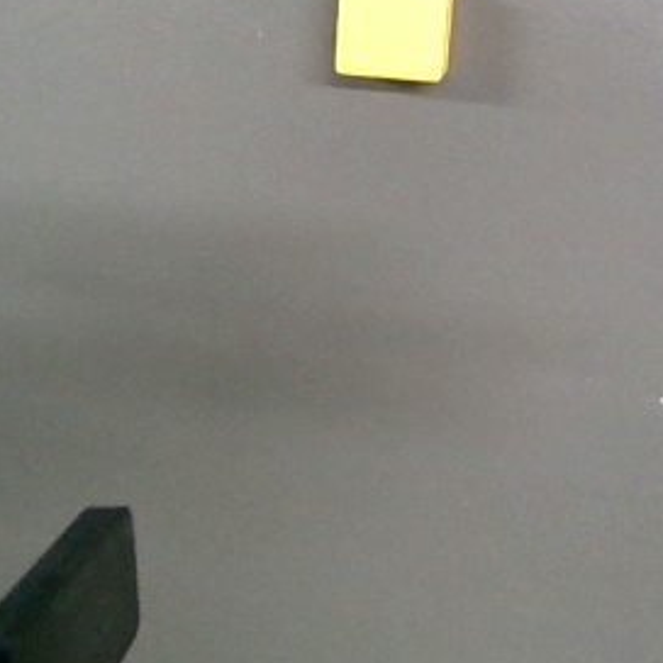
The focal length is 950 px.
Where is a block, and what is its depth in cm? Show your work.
Pixel: (396, 13)
Edges: (338, 20), (450, 29)
Span in the image = sqrt((450 - 338)^2 + (29 - 20)^2) = 112 px
Actual span ≈ 5.2 cm
Distance = focal length * actual span / span in the image = 950 * 5.2 / 112 = 44.1 cm
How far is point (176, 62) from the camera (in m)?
0.492
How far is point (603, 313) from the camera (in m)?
0.507
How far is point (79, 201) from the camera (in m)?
0.509
